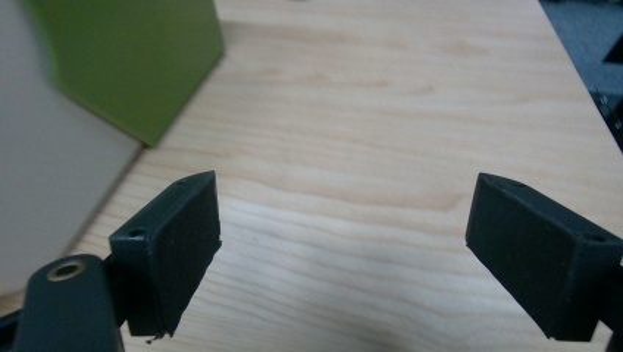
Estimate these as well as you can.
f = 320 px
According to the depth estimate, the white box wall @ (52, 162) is 139mm from the camera.
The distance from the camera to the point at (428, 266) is 145mm.
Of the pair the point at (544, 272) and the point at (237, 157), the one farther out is the point at (237, 157).
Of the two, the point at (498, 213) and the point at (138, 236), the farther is the point at (498, 213).
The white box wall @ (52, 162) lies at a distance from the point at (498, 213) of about 172mm.
